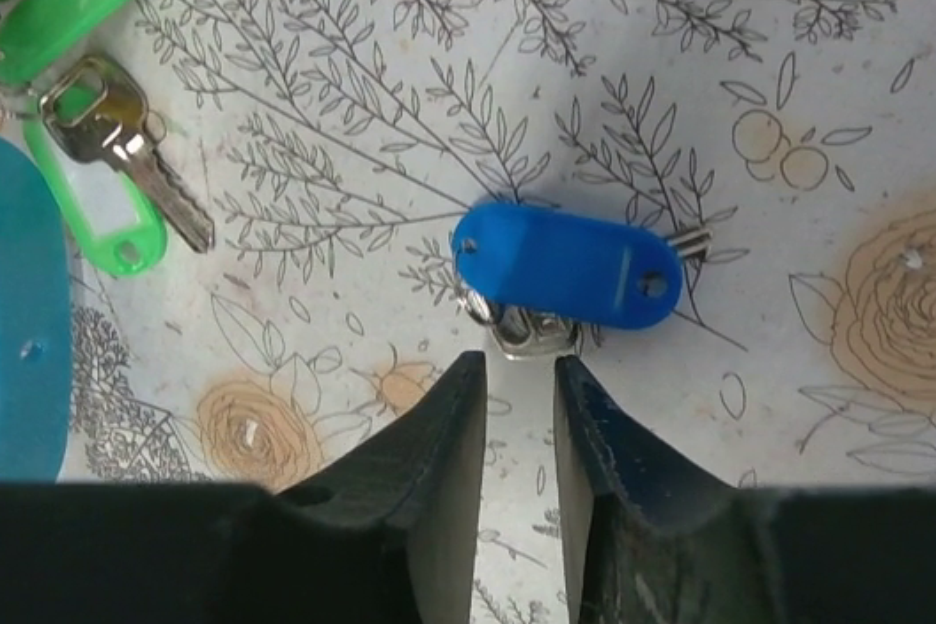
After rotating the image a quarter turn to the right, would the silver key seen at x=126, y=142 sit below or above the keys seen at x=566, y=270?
above
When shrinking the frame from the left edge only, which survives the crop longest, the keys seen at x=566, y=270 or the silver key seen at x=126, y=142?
the keys
